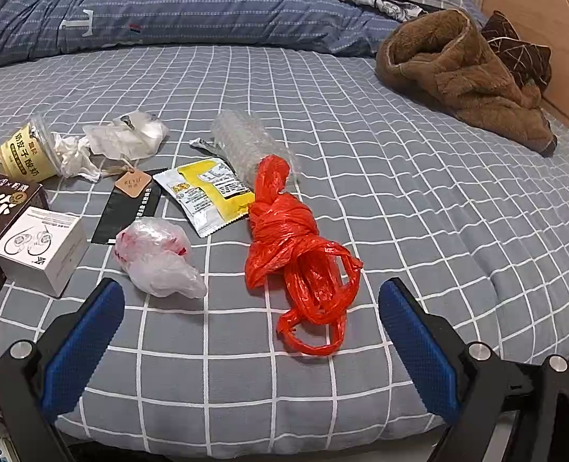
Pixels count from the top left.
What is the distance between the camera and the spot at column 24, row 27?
61.3 cm
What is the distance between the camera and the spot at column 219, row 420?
20.6 cm
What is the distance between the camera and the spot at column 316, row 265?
26.2 cm
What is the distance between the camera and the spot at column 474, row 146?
50.3 cm
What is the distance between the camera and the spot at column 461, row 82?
56.5 cm
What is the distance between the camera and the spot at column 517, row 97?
59.7 cm
